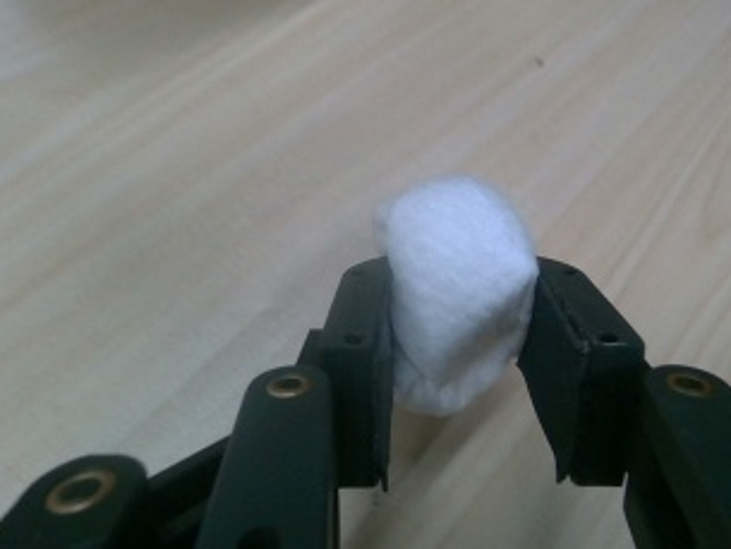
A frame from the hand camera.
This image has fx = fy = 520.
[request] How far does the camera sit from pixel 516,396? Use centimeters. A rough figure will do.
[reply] Around 12 cm.
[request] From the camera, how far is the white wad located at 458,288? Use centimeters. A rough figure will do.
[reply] Around 9 cm.
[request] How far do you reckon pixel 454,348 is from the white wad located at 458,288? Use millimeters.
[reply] Around 11 mm.
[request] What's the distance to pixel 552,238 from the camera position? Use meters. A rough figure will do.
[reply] Around 0.14 m.
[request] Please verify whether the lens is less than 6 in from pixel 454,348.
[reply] Yes.
